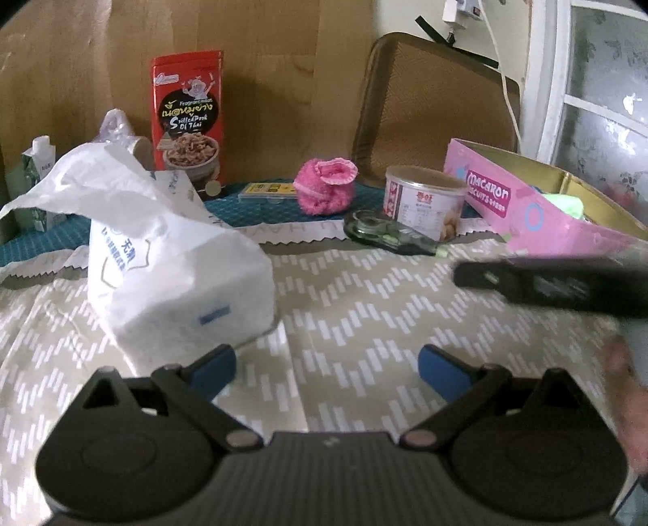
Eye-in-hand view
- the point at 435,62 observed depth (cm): 39.6
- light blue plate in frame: no
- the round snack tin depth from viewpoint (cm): 25.5
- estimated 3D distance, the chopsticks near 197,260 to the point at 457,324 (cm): not in view
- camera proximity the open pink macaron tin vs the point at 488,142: open pink macaron tin
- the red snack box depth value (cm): 27.8
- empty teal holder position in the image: empty teal holder not found
